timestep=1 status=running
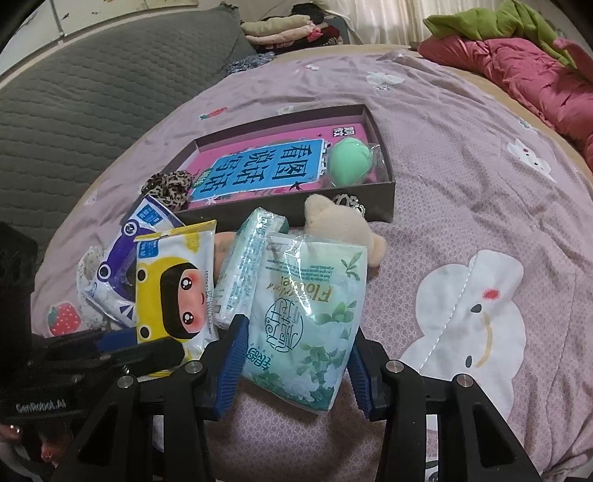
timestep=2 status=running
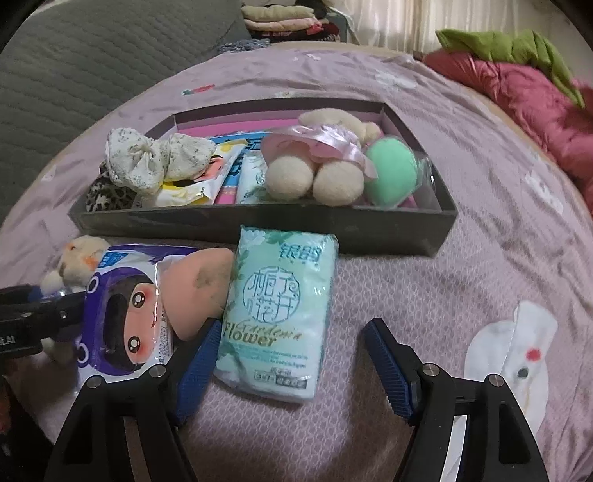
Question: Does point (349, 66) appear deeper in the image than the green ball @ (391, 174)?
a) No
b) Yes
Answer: b

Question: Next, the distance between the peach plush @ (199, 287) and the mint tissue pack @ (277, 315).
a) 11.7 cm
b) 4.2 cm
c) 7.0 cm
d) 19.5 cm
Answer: b

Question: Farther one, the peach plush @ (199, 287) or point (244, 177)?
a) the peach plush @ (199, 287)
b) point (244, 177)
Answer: b

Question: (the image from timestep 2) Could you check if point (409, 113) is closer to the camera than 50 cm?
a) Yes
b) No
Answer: a

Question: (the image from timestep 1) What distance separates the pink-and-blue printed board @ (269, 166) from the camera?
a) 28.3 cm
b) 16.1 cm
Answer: a

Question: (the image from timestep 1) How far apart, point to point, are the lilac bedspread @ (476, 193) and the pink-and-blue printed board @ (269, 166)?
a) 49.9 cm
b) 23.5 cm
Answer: b

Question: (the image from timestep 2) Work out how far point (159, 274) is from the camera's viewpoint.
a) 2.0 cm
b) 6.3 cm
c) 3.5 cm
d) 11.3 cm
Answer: d

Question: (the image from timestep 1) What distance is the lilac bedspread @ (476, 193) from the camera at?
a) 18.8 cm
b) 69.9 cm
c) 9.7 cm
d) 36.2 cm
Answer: a

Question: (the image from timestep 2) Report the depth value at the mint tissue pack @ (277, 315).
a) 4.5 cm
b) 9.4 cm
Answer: b

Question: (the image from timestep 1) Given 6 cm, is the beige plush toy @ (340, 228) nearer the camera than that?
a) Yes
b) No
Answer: b

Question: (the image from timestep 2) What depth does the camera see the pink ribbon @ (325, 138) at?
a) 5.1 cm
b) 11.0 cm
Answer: b

